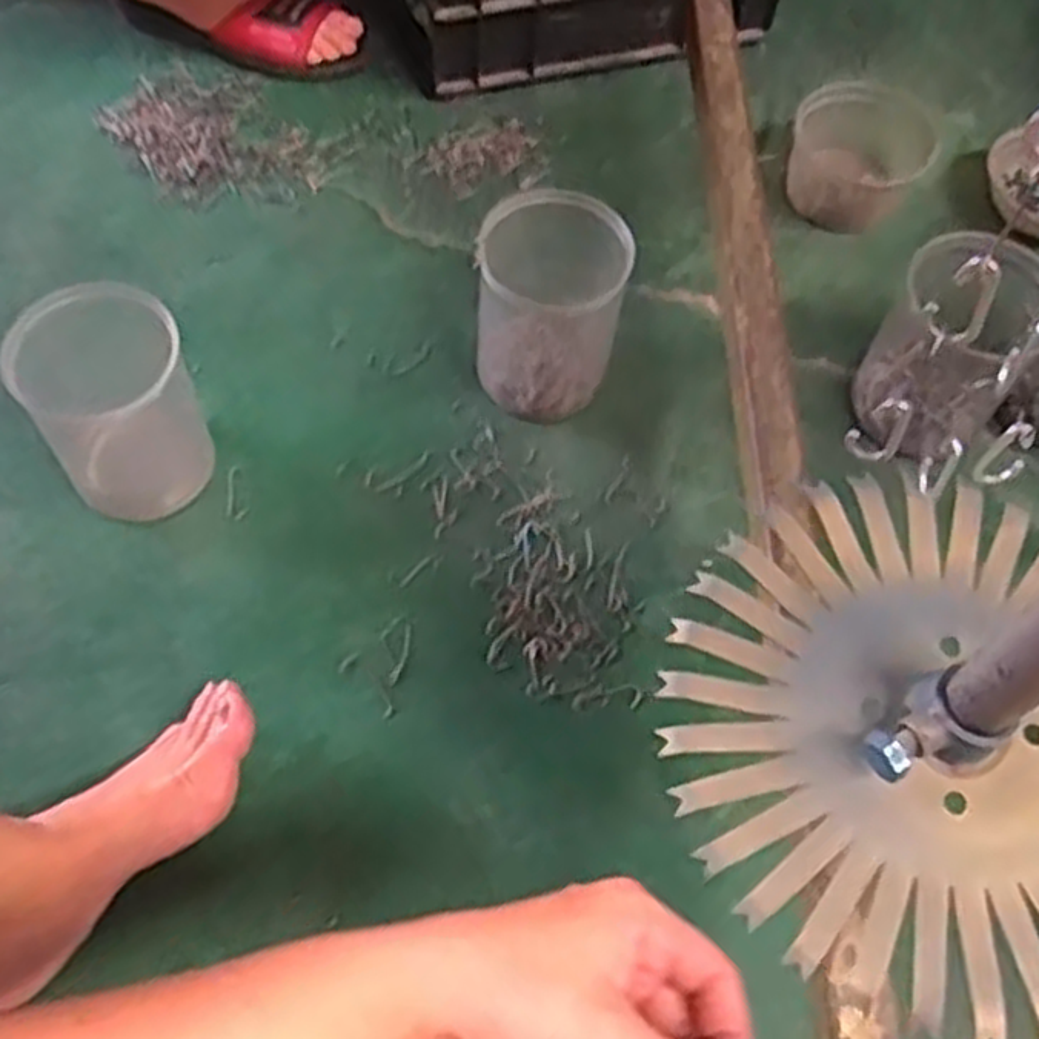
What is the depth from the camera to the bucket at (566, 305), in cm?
77.1
